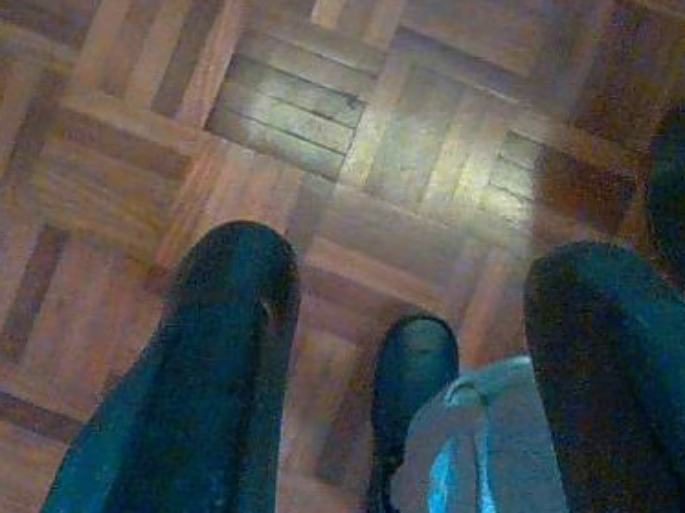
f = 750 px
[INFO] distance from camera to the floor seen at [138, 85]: 647 millimeters
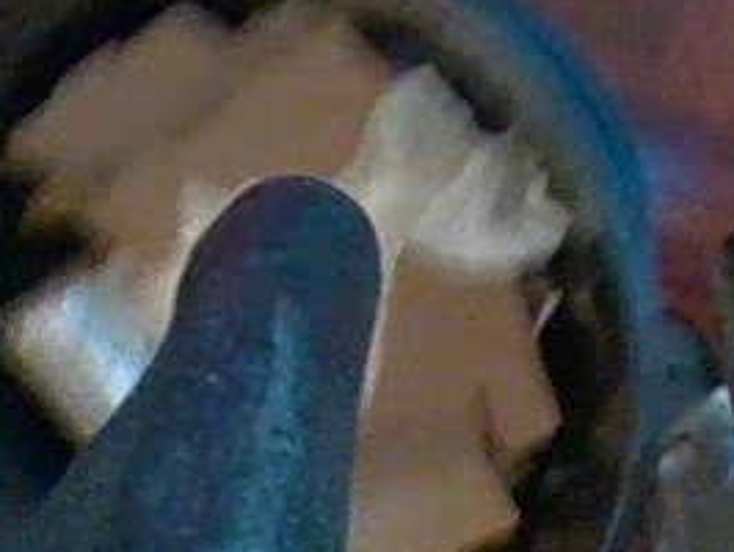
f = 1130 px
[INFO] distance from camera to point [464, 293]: 476 millimeters
